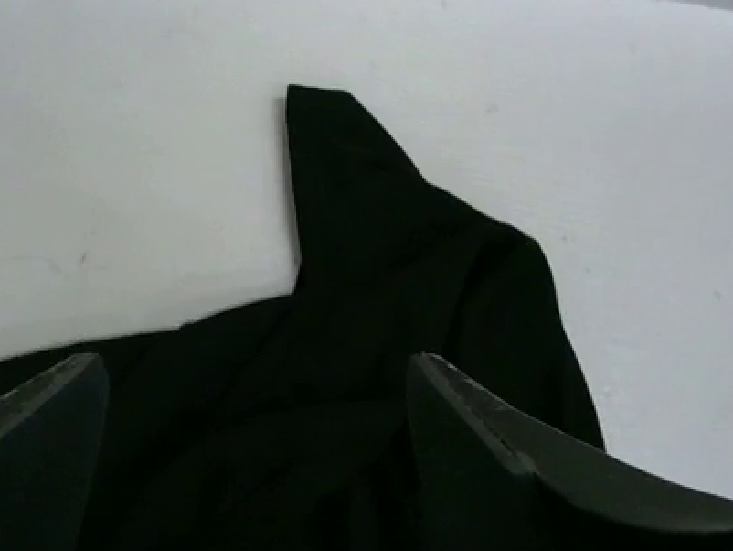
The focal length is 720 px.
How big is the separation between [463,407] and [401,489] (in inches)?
6.44

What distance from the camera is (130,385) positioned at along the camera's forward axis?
0.811 feet

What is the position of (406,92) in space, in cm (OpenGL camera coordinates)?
(1.7, 8.3, -32.9)

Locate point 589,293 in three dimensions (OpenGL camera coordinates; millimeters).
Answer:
(96, -8, -324)

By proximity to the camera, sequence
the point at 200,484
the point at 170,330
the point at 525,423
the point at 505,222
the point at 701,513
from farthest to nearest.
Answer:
the point at 505,222 > the point at 170,330 > the point at 200,484 > the point at 525,423 > the point at 701,513

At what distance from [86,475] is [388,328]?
16.4 centimetres

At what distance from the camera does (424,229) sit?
302mm

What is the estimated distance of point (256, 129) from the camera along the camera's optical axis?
0.30 metres

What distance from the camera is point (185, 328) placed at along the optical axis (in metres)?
0.26

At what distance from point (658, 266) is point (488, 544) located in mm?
276

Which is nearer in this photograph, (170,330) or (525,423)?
(525,423)

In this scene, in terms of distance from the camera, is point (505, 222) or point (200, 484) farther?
point (505, 222)

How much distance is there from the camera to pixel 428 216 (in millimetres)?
304

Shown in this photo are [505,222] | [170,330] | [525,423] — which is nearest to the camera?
[525,423]

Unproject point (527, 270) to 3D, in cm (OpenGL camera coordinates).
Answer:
(6.7, 0.2, -31.1)

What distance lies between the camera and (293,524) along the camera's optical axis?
24.6 centimetres

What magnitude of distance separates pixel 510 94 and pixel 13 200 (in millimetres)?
226

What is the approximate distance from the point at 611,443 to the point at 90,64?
10.51 inches

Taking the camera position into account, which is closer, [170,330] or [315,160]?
[170,330]

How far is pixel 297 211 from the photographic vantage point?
29.0 cm

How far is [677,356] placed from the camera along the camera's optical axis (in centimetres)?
32.7

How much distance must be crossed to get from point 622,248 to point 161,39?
0.22 metres

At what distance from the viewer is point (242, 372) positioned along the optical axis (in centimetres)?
25.9
